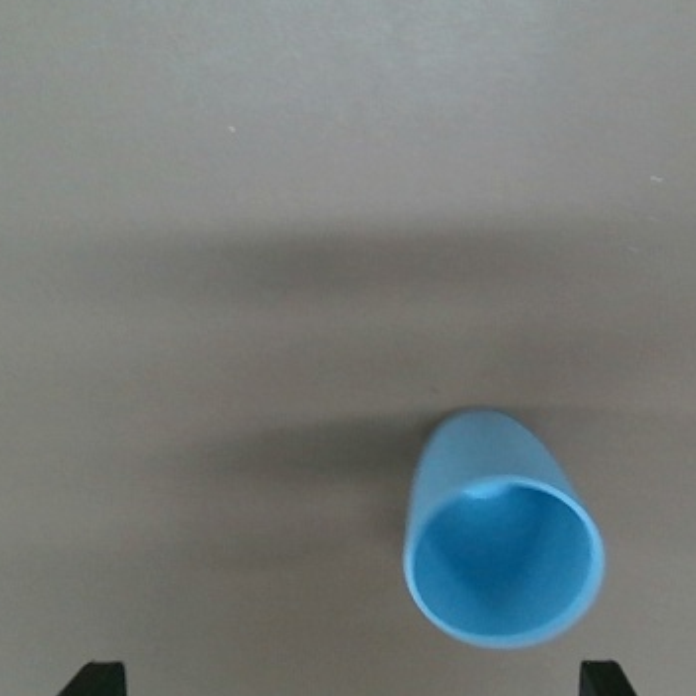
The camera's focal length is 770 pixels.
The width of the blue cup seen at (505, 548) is 8.7 centimetres.
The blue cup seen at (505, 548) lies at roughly 38.7 centimetres from the camera.
